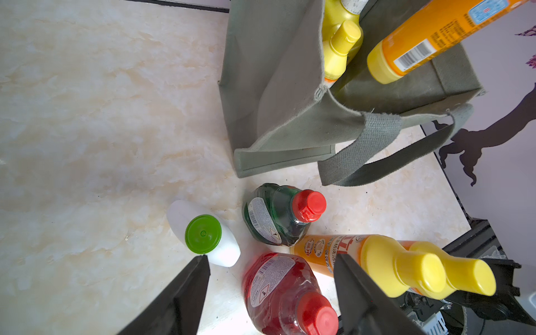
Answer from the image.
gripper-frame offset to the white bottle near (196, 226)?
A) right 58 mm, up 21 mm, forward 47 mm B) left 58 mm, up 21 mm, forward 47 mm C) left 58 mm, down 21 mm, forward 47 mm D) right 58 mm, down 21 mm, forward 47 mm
C
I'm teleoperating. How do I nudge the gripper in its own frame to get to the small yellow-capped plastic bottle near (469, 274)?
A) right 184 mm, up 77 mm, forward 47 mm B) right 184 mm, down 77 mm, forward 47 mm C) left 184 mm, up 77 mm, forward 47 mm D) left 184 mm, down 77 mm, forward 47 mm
B
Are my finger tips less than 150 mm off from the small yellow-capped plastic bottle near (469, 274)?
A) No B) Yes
A
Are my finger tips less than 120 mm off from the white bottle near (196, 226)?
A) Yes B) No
A
